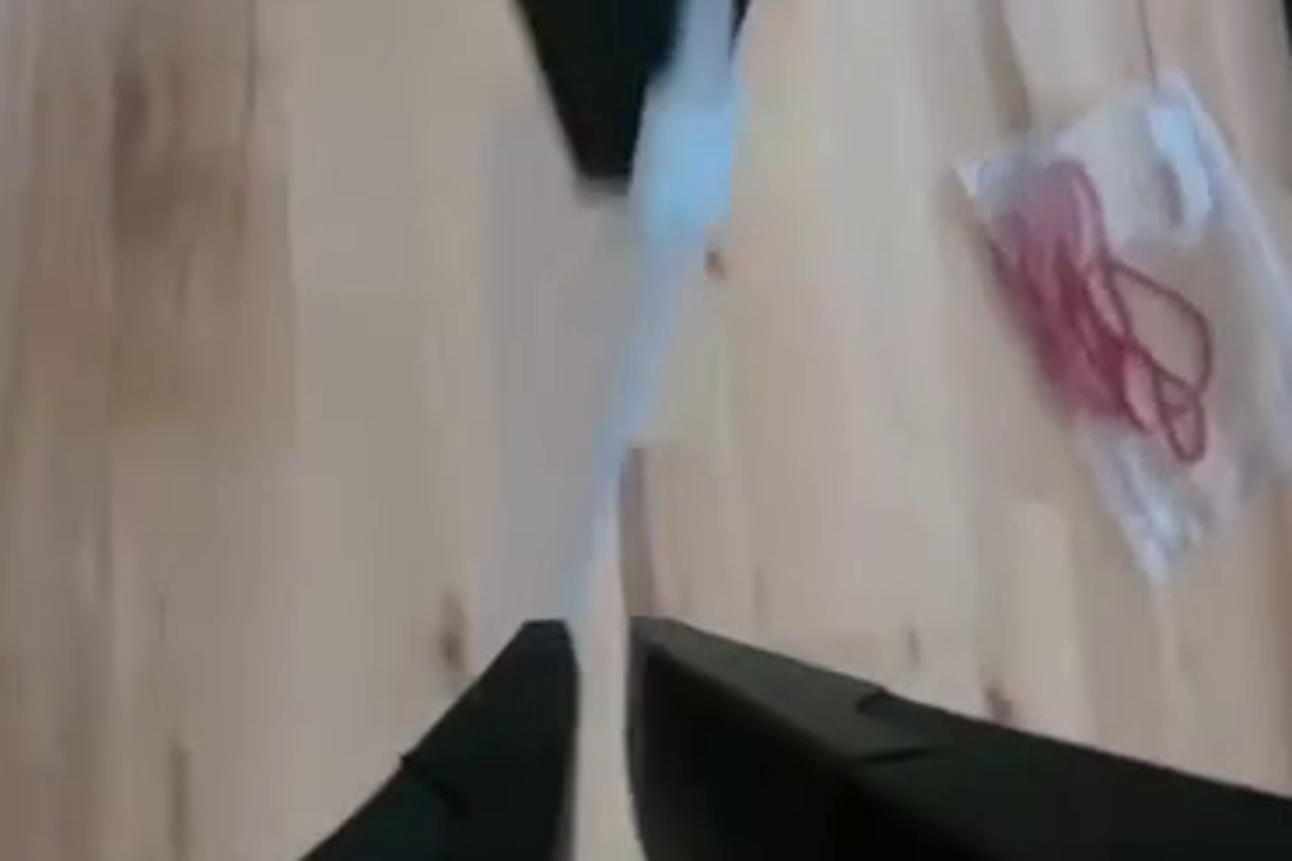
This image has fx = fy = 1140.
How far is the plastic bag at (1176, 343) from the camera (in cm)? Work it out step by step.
Physical size ≈ 15.5 cm
Edges: (1067, 131), (1252, 492)
Size in pixels = √((1252 - 1067)² + (492 - 131)²) = 406 px
Depth = focal length × physical size / size in pixels = 1140 × 15.5 / 406 = 43.5 cm
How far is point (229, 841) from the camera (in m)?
0.26
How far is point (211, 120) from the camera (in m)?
0.28
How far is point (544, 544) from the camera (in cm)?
30.1
